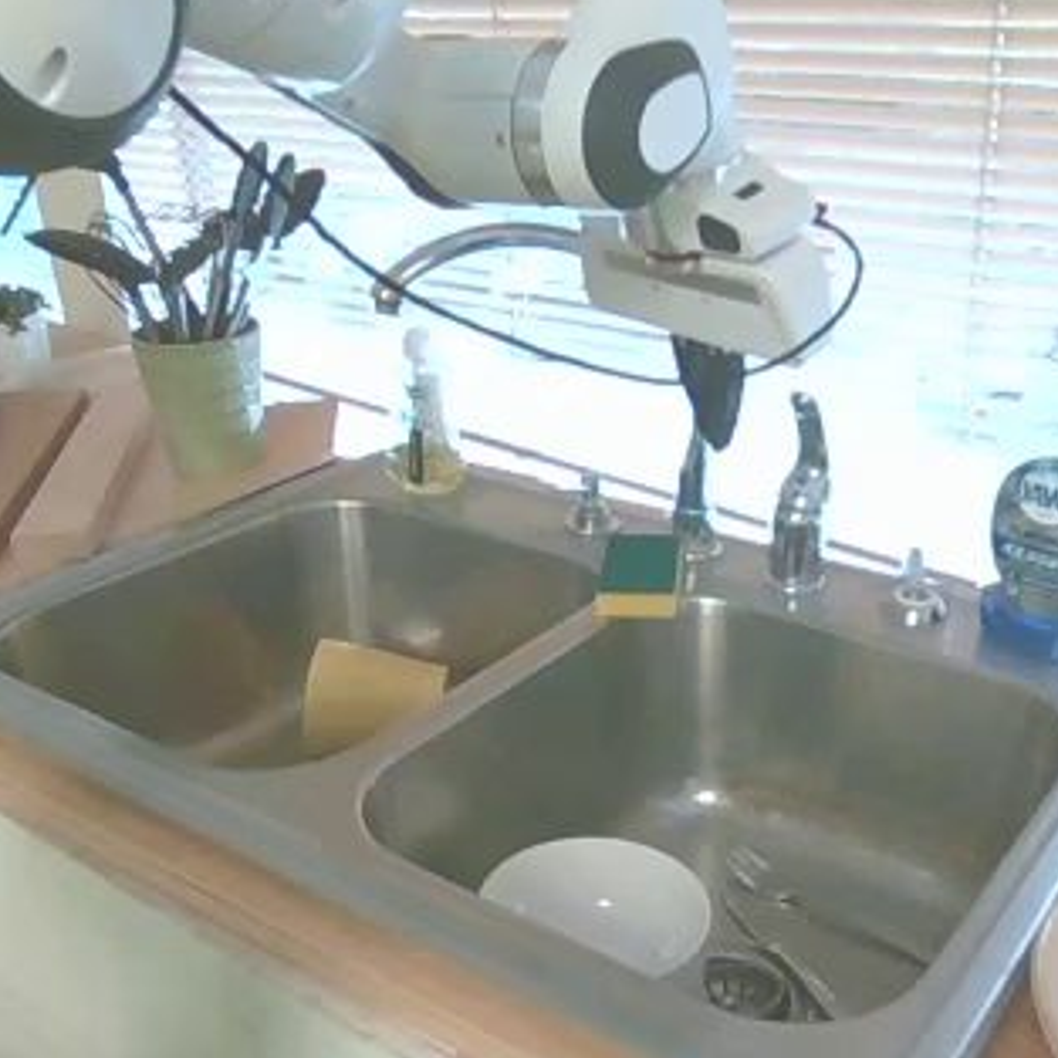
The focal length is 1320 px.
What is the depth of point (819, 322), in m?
0.823
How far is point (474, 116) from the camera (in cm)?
72.1
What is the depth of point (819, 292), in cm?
81.6
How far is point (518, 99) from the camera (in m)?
0.704
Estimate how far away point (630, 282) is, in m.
0.900
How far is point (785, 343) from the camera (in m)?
0.816
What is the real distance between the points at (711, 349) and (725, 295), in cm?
5.4
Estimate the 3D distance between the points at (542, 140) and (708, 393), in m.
0.260
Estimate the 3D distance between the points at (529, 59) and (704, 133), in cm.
10.7
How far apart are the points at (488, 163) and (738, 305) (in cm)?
18.8
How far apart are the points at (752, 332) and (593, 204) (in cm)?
16.1
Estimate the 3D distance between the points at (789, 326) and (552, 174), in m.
0.180
